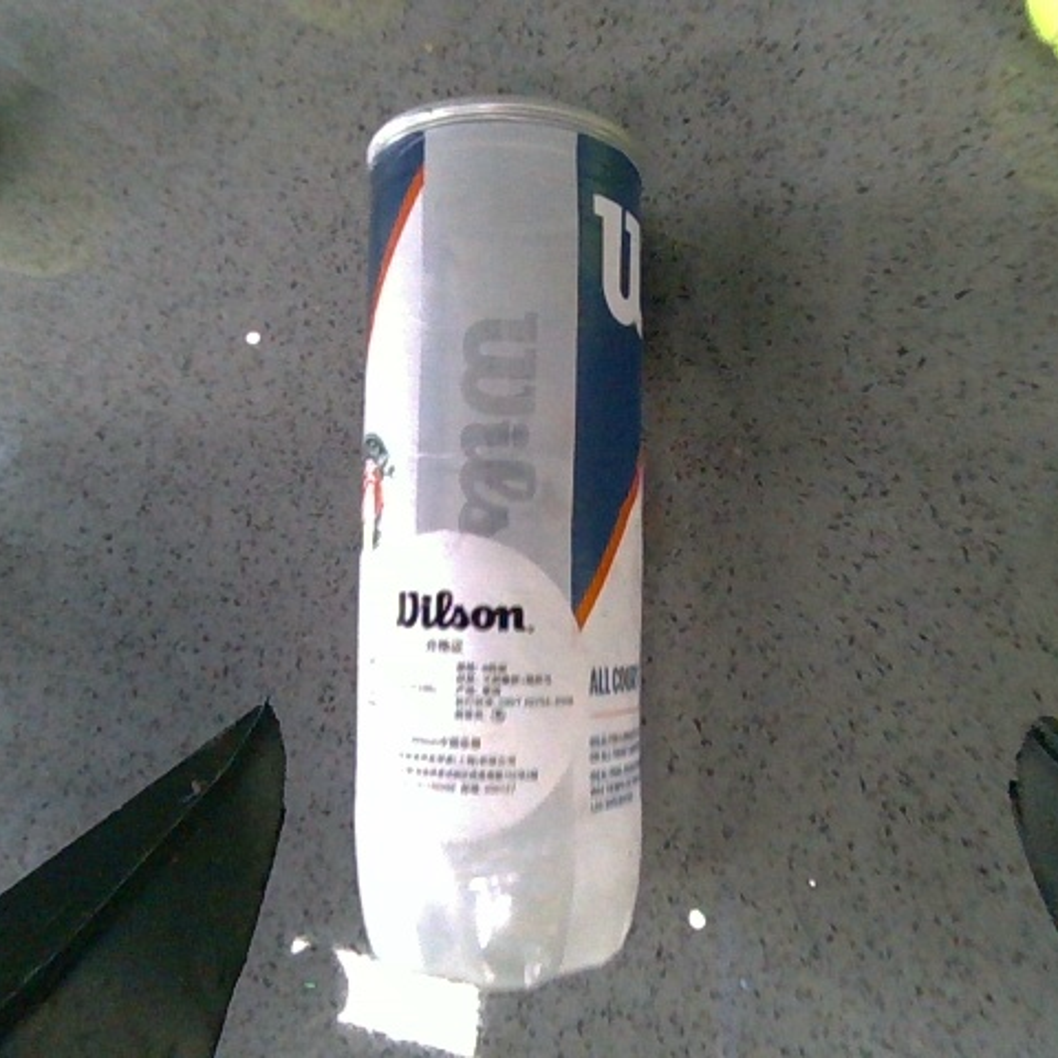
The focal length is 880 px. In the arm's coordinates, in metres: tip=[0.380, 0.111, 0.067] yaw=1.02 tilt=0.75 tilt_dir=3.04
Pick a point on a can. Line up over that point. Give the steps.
Can: at (503, 380)
Where the gripper would land: (795, 697)
Offset right in the picture: about -0.056 m
Offset up in the picture: about 0.074 m
Picture right, in the arm's axes = (cos(yaw), sin(yaw)) = (cos(1.02), sin(1.02)) = (0.523, 0.852)
Picture up, in the arm's axes = (-sin(yaw), cos(yaw)) = (-0.852, 0.523)
Move = offset right * picture right + offset up * picture up = -0.056 * (0.523, 0.852) + 0.074 * (-0.852, 0.523) = (-0.092, -0.009) m
New position = tip + move = (0.380, 0.111) + (-0.092, -0.009) = (0.288, 0.102) m
Length of the move = sqrt((-0.092)^2 + (-0.009)^2) = 0.092 m
Lined up before the move (within 0.02 m)? 0.092 >= 0.02, so no
